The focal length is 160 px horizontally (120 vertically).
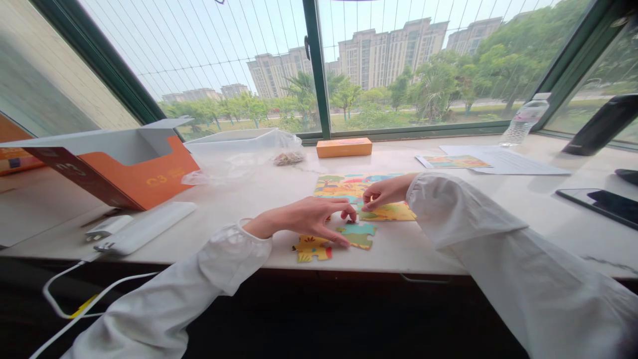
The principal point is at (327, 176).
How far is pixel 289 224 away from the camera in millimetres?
251

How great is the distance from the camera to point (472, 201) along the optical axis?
0.646 feet

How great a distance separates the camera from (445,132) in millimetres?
802

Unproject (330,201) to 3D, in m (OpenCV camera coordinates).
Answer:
(0.006, 0.062, 0.290)

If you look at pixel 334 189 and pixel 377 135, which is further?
pixel 377 135

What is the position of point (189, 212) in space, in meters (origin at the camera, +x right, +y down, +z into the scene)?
(-0.325, 0.112, 0.373)

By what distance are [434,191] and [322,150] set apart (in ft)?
1.584

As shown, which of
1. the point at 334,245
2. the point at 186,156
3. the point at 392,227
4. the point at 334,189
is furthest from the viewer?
the point at 186,156

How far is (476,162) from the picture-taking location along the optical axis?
505mm

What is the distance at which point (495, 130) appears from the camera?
0.803 meters

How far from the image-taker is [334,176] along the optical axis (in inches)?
19.39

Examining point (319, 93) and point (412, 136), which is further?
point (412, 136)

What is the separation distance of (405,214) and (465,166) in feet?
1.178

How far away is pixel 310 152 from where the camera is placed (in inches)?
29.12

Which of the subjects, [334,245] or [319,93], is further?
[319,93]

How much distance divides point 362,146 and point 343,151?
0.262 ft

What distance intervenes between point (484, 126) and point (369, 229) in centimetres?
100.4

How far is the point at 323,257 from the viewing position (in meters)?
0.241

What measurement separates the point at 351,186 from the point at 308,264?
0.256 m

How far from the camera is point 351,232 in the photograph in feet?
0.927

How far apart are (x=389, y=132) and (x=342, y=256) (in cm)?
78.9

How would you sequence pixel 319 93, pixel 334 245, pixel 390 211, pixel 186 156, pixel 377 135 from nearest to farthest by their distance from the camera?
pixel 334 245, pixel 390 211, pixel 186 156, pixel 319 93, pixel 377 135

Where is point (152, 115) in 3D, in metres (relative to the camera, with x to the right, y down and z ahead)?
(-0.878, -0.406, 0.789)
